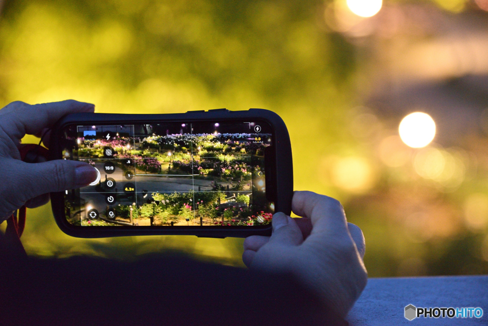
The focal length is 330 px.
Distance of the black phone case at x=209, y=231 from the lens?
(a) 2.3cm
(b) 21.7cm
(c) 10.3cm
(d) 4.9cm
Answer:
b
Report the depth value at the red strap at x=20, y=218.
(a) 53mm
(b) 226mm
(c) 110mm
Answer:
b
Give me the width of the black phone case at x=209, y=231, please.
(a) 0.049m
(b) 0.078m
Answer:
b
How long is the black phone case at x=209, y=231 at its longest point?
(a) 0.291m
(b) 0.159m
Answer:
b
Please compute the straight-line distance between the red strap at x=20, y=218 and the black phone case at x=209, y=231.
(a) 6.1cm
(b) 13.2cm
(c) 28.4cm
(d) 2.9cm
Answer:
b
